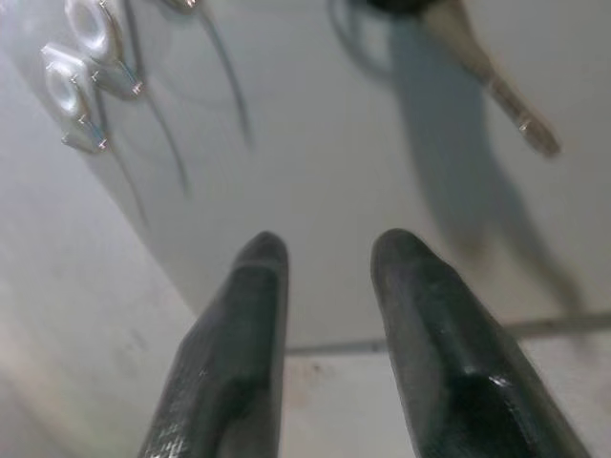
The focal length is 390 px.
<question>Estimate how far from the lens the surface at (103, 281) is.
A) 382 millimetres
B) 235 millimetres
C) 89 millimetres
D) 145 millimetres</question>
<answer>A)</answer>
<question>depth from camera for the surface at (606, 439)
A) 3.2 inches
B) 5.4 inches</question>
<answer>B)</answer>
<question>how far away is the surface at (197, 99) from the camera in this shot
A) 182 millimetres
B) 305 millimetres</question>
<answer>A)</answer>
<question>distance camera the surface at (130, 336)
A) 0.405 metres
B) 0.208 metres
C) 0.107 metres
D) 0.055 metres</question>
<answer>A)</answer>
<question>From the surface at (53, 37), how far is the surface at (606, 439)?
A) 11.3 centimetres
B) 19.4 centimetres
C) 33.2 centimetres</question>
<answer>C)</answer>
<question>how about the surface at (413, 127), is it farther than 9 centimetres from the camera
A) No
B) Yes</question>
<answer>B)</answer>
